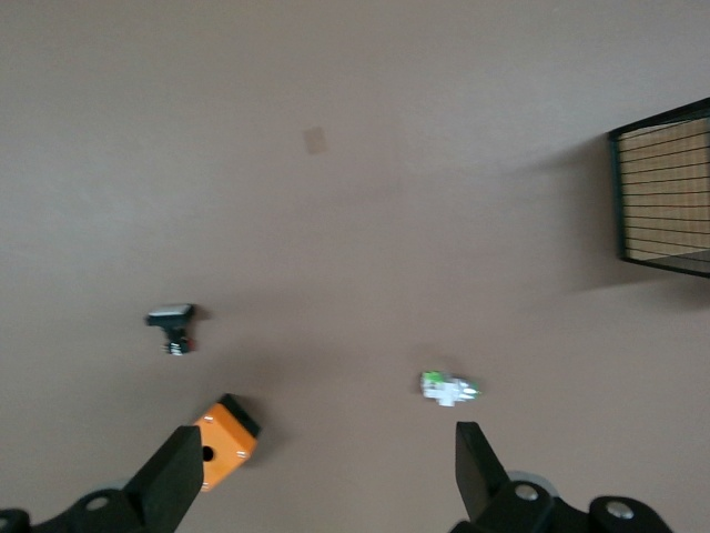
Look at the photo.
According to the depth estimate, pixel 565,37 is 494 mm from the camera.
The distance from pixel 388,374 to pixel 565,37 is 457 mm.
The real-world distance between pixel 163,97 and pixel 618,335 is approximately 638 mm.
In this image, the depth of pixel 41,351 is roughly 570 mm.
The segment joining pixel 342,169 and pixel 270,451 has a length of 385 mm.
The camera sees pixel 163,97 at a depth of 518 mm.
